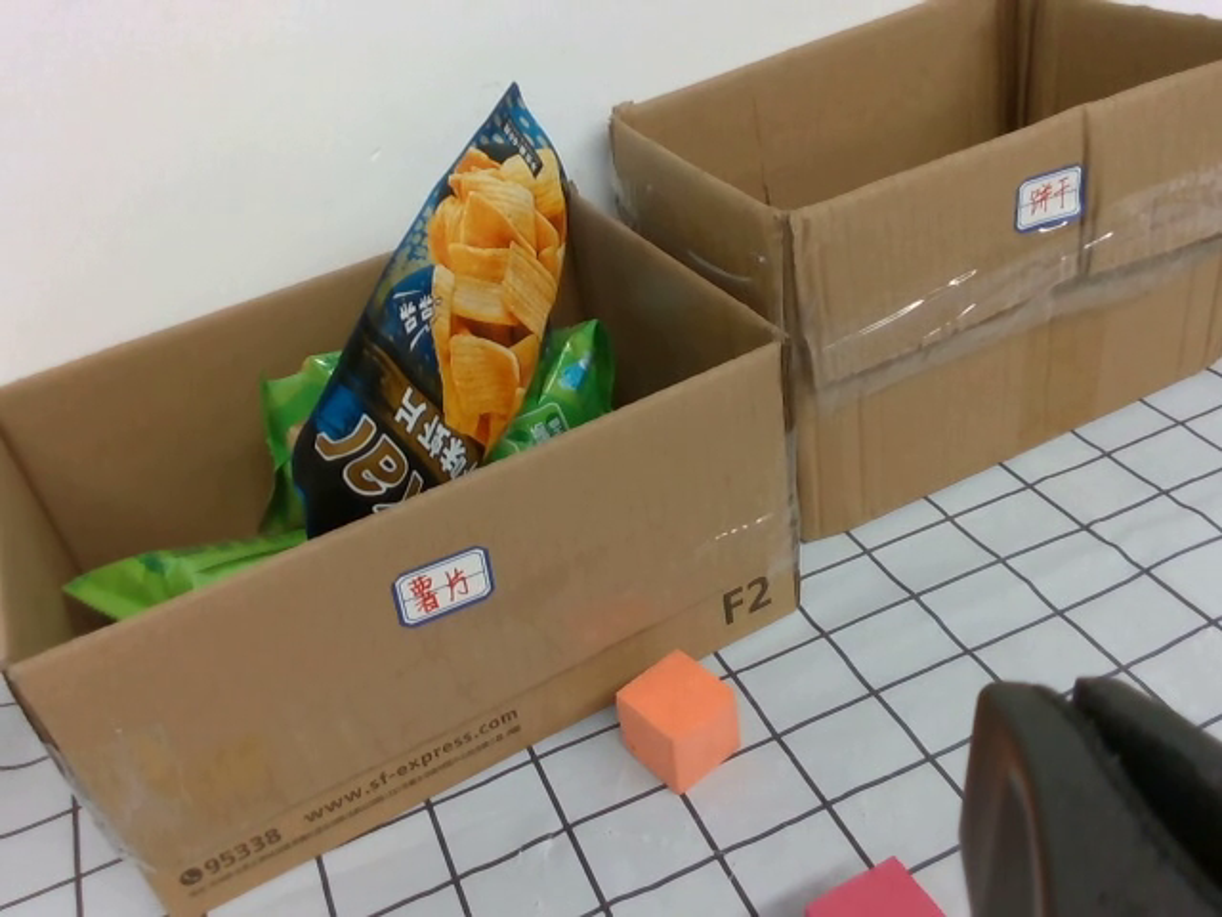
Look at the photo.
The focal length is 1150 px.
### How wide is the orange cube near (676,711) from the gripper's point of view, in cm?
5.0 centimeters.

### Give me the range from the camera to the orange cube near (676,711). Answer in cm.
47.0 centimeters.

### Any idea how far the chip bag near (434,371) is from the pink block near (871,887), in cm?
24.9 centimeters.

